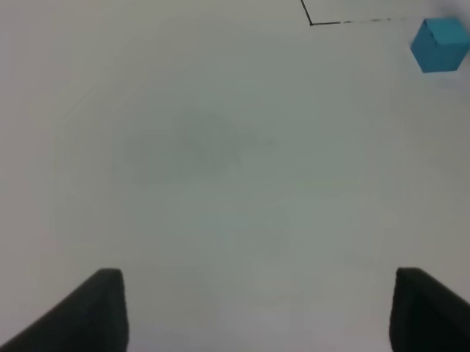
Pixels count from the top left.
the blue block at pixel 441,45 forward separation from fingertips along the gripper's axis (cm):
34.5
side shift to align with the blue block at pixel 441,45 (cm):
right 17.5
